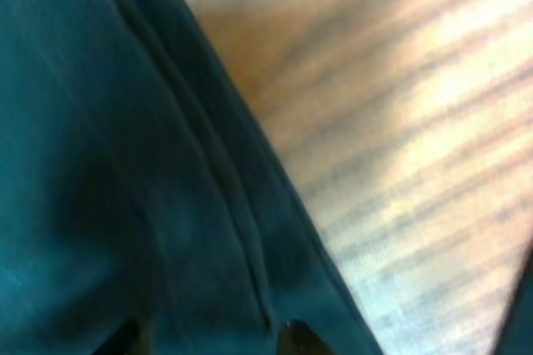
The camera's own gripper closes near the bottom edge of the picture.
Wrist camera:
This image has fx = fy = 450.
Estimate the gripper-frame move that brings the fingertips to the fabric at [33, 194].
Left 4.3 centimetres; up 2.3 centimetres; forward 2.5 centimetres
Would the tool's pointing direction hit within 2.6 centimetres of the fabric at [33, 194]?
No
